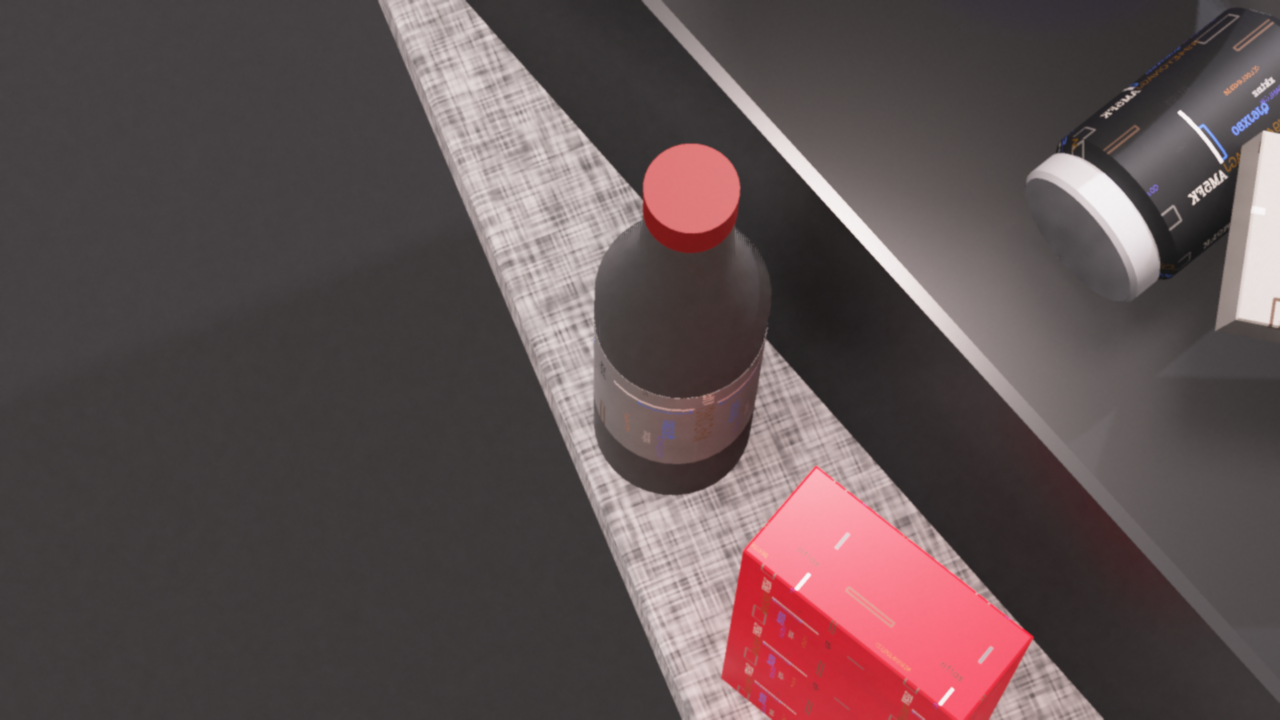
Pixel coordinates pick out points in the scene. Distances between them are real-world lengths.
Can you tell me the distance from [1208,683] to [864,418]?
7.39 inches

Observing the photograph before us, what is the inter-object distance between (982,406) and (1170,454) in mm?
173

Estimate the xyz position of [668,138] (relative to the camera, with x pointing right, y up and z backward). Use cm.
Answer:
(1.0, 8.0, -114.6)

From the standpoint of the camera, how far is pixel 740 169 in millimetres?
1099

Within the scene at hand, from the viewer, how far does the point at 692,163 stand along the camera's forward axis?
3.226ft

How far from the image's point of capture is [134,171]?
6.645ft

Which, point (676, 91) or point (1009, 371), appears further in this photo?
point (1009, 371)

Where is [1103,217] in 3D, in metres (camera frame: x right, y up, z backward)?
(0.170, 0.052, -1.157)

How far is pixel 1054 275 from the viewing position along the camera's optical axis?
121.7 cm

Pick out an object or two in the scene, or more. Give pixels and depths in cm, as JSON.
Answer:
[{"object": "jar", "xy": [1161, 159], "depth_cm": 116.2}]

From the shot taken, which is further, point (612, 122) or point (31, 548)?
point (31, 548)

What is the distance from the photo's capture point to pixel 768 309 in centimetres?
106.6

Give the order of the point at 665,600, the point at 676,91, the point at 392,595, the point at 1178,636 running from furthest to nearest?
the point at 392,595 > the point at 665,600 > the point at 676,91 > the point at 1178,636

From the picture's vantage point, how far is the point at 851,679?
1033 mm

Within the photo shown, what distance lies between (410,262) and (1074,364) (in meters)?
0.86

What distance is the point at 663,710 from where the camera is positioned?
6.283ft

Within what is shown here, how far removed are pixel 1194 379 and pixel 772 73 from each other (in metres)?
0.20

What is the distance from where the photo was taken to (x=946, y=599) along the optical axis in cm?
99.7
